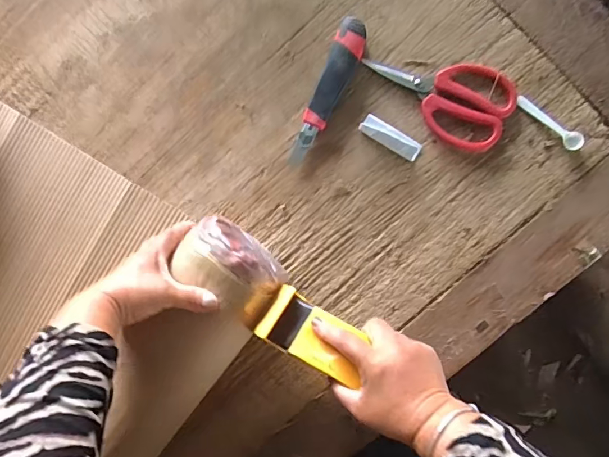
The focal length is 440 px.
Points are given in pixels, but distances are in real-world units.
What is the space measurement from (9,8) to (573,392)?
1.436 m

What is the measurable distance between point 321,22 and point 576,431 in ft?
3.919

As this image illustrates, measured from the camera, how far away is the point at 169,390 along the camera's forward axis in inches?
18.79

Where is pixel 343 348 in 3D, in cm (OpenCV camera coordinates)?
(3.8, 11.7, 42.1)

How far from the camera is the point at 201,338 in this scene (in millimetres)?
483

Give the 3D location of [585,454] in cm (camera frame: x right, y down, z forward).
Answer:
(72.2, 58.2, 112.4)

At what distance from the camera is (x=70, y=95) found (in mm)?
592

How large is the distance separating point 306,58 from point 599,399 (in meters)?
1.165

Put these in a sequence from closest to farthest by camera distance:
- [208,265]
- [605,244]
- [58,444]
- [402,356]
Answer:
[58,444], [402,356], [208,265], [605,244]

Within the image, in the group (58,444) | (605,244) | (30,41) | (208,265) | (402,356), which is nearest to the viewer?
(58,444)

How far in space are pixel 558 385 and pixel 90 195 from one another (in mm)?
1207

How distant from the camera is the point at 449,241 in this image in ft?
1.824

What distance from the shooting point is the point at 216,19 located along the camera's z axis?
22.93 inches

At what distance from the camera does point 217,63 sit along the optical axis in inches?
22.87

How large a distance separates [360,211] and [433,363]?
21.4 centimetres

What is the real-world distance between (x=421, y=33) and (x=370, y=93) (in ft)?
0.311

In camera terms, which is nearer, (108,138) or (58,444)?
(58,444)

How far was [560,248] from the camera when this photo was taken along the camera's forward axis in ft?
1.784

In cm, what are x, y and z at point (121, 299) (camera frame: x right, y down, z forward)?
(-17.5, 6.8, 40.6)

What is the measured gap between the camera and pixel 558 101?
0.539m

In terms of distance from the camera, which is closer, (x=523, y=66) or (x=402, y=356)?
(x=402, y=356)

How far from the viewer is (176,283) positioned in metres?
0.443

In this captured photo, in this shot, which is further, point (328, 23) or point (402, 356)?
point (328, 23)
